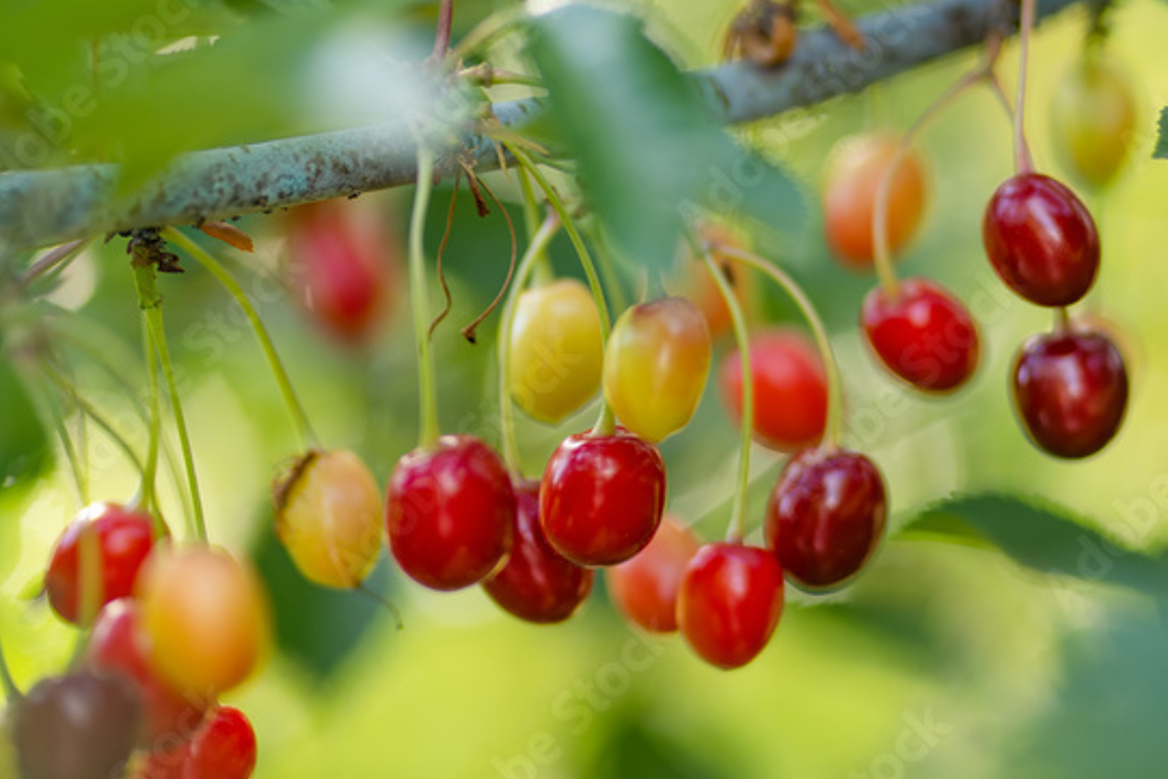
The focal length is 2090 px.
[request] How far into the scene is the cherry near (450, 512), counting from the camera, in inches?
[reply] 9.5
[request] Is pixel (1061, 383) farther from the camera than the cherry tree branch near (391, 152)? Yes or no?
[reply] Yes
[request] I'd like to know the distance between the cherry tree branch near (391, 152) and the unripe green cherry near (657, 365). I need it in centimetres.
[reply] 4.0
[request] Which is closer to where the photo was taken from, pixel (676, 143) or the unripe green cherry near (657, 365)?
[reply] pixel (676, 143)
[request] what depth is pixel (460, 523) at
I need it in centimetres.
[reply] 24.3
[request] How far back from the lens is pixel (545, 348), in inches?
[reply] 9.9
